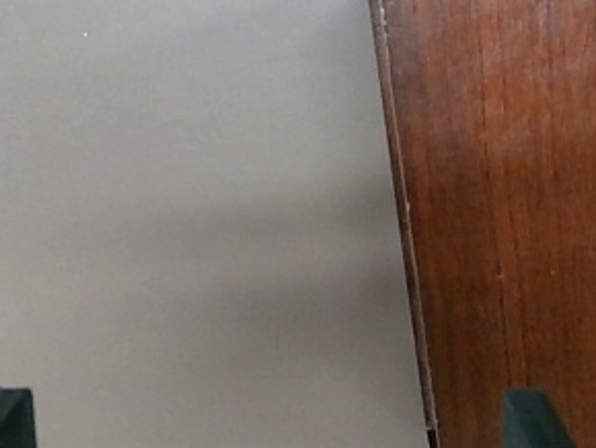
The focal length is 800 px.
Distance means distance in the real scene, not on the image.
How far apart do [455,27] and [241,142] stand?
25.2 cm

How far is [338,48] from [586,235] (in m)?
0.246

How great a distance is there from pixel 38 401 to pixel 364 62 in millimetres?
354

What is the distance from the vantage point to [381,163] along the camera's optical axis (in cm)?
56.1

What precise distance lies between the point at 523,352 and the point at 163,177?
296 mm

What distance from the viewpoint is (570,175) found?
0.349 meters

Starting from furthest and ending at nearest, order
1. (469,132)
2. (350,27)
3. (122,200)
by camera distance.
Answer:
(122,200), (350,27), (469,132)

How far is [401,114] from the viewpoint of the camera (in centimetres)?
34.6

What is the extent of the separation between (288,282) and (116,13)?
0.746 ft

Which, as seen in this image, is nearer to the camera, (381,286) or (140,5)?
(140,5)

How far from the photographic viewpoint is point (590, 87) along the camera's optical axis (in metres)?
0.339

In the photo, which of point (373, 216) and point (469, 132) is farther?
point (373, 216)

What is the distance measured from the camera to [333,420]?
0.612 meters

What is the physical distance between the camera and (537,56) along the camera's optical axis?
336 mm

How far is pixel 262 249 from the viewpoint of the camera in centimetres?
58.1

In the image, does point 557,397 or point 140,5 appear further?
point 140,5

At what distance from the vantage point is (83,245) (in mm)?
587

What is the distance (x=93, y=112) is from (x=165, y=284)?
0.136 metres

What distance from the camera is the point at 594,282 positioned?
1.185 feet

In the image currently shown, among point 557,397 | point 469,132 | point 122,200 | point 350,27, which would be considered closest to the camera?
point 469,132

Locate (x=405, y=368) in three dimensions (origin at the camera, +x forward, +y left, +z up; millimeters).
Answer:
(599, -79, -104)

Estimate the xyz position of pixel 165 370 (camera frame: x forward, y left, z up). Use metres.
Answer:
(0.609, 0.099, -0.108)

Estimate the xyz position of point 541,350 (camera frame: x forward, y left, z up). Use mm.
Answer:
(370, -110, -57)
